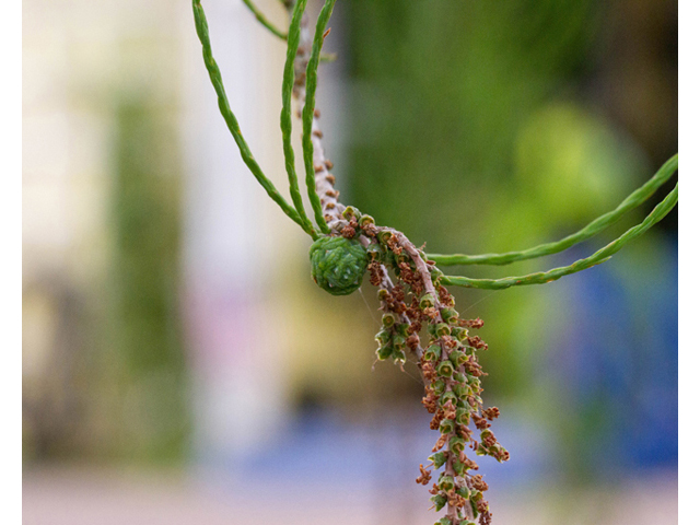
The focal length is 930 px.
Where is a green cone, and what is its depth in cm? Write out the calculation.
Location: (337, 264)
Endpoints: (318, 237), (356, 289)
Span in the image = sqrt((356 - 318)^2 + (289 - 237)^2) = 64 px
Physical span ≈ 1.3 cm
Depth = focal length * physical span / span in the image = 930 * 1.3 / 64 = 18.9 cm
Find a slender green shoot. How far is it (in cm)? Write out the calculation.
Location: (574, 236)
Endpoints: (441, 265), (677, 168)
Span in the image = sqrt((677 - 441)^2 + (265 - 168)^2) = 255 px
Physical span ≈ 5.4 cm
Depth = focal length * physical span / span in the image = 930 * 5.4 / 255 = 19.7 cm
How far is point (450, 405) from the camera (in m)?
0.169
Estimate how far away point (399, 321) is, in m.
0.186
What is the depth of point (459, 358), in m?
0.172
